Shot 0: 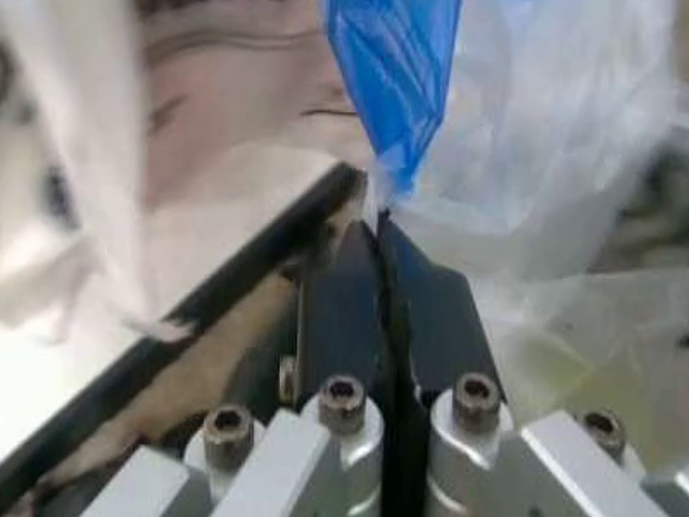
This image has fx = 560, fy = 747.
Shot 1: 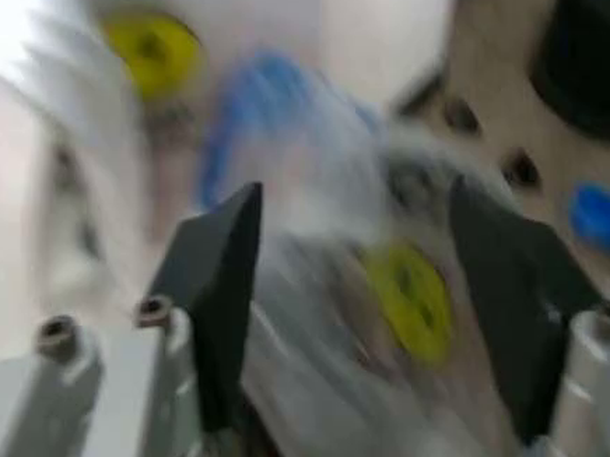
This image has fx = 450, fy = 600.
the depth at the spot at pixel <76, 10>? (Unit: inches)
Approximately 9.2 inches
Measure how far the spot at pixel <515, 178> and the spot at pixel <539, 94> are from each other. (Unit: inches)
Approximately 6.3 inches
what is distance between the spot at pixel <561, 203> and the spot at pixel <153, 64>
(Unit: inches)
Approximately 24.7 inches
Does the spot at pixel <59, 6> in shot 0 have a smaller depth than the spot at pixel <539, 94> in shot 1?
Yes
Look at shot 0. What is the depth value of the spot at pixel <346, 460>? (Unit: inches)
Approximately 3.4 inches
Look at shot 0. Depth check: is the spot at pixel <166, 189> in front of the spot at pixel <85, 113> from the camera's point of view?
No
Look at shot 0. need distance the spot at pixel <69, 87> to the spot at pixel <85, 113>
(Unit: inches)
Approximately 0.4 inches
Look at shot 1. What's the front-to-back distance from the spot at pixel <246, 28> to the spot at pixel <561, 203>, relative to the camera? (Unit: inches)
Approximately 12.9 inches
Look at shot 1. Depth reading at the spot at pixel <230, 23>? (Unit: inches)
Approximately 14.7 inches
